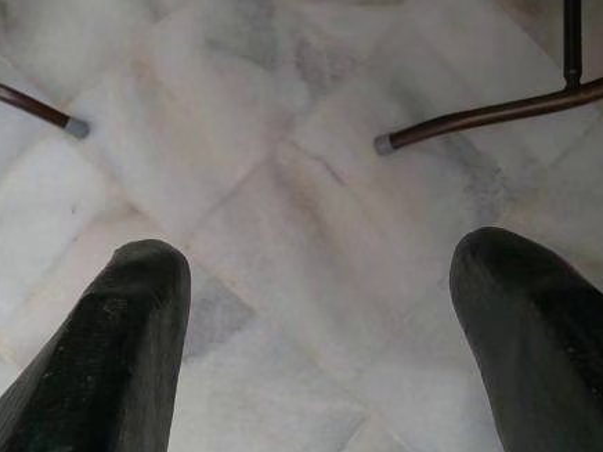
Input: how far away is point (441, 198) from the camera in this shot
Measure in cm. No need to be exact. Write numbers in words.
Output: Seventy-three centimetres
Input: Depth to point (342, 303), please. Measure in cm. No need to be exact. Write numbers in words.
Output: Sixty-nine centimetres
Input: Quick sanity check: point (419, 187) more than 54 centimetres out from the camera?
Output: Yes
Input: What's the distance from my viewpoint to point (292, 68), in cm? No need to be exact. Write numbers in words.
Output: Eighty centimetres
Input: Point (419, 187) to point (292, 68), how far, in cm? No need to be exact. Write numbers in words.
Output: Twenty-five centimetres
